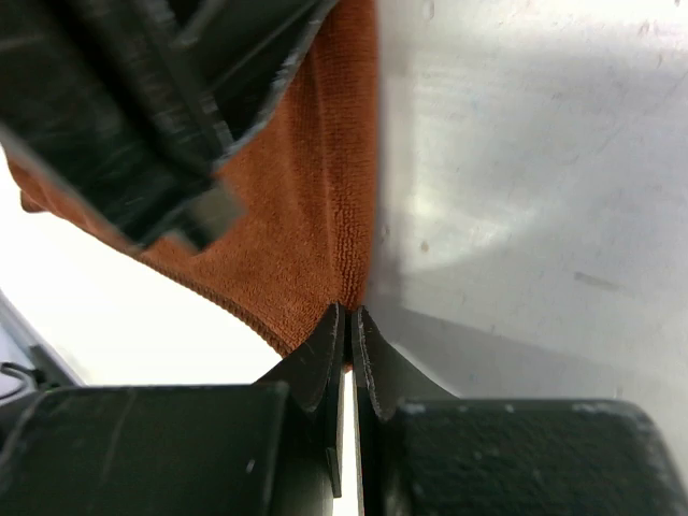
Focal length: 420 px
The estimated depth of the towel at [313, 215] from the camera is 14 centimetres.
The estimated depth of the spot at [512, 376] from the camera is 13 centimetres.
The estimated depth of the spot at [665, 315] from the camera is 10 centimetres.
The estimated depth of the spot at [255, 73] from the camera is 9 centimetres.
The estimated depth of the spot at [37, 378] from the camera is 48 centimetres.
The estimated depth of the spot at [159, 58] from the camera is 5 centimetres.
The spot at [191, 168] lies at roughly 6 centimetres from the camera.
